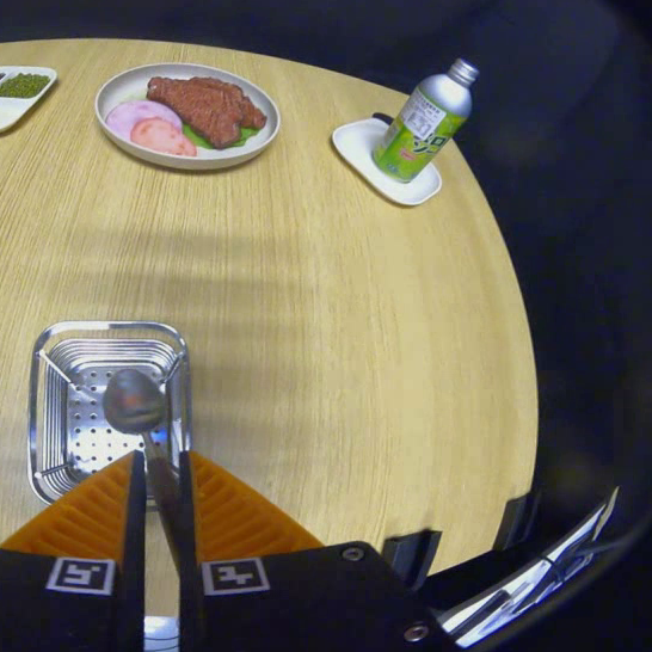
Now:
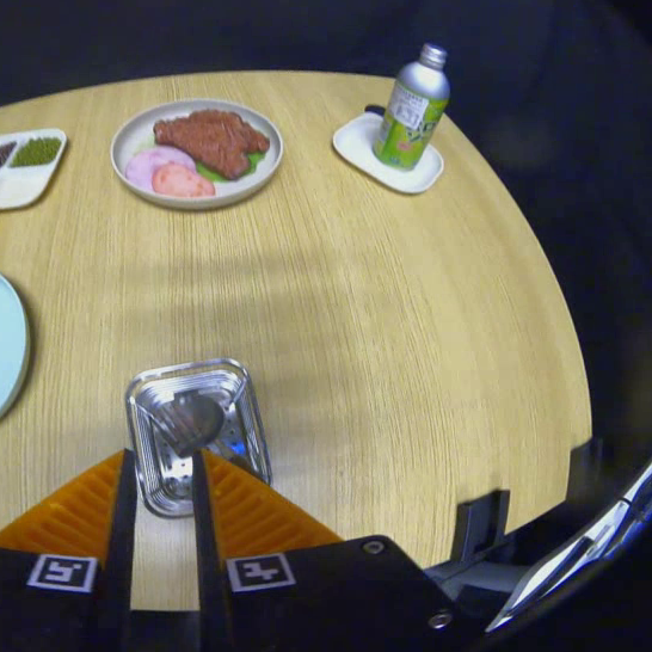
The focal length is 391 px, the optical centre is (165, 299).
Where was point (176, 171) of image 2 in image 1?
[159, 126]
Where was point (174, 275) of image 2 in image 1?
[131, 231]
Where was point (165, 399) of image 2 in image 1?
[87, 363]
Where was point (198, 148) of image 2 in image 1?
[190, 110]
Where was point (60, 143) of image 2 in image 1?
[48, 81]
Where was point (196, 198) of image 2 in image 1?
[174, 157]
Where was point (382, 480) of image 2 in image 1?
[312, 498]
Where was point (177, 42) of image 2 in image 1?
[203, 12]
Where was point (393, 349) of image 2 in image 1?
[349, 356]
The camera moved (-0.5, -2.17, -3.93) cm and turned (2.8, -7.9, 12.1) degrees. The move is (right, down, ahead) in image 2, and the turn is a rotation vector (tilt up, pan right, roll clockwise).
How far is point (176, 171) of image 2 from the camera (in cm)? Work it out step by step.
Match in image 1: (159, 126)
Lens distortion: too large to triangulate
Depth by eye ≈ 41.6 cm
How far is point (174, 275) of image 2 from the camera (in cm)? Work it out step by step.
Match in image 1: (131, 231)
Lens distortion: too large to triangulate
Depth by eye ≈ 37.7 cm
